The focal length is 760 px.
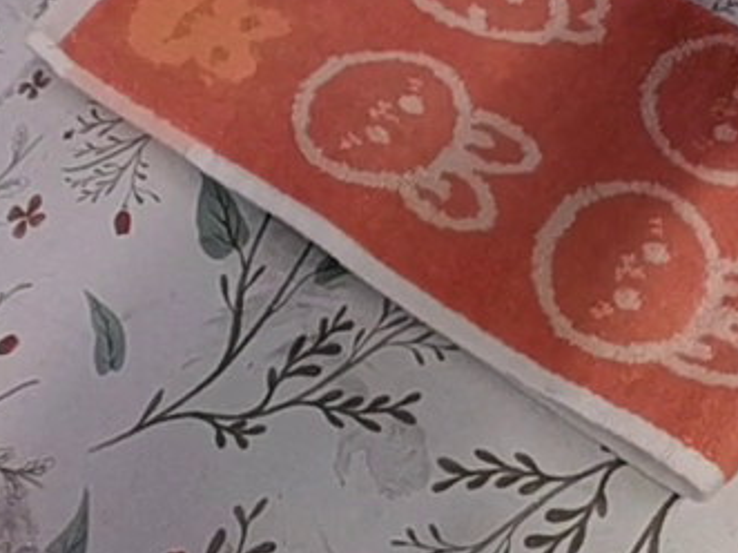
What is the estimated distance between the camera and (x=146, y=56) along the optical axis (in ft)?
0.731

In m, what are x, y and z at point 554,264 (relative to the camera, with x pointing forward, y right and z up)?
(0.178, 0.044, 0.003)

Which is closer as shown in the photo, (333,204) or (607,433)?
(607,433)

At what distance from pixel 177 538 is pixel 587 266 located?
0.394 feet

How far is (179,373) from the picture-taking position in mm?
193

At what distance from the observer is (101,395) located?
7.63 inches

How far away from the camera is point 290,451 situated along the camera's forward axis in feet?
0.592

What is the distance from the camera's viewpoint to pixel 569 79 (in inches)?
7.93

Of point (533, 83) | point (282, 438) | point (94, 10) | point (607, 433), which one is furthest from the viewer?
point (94, 10)

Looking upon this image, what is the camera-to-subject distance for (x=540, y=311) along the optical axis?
0.570 feet

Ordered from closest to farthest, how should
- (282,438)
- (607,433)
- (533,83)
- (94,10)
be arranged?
(607,433) < (282,438) < (533,83) < (94,10)

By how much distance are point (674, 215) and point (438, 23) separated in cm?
8.9

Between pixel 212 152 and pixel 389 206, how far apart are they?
0.053 m

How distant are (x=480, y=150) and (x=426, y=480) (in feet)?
0.279

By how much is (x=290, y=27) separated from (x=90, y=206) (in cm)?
8.0

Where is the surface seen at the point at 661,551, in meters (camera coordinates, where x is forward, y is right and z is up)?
(0.157, 0.066, -0.064)

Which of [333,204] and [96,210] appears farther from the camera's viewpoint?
[96,210]

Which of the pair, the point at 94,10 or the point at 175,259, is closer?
the point at 175,259

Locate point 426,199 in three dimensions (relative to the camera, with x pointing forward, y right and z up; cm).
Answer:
(19.0, 1.4, 1.9)

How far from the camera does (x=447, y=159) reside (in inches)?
7.67

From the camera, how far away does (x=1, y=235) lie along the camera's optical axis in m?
0.221

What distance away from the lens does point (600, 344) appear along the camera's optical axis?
0.169m

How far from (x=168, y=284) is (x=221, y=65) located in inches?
2.58
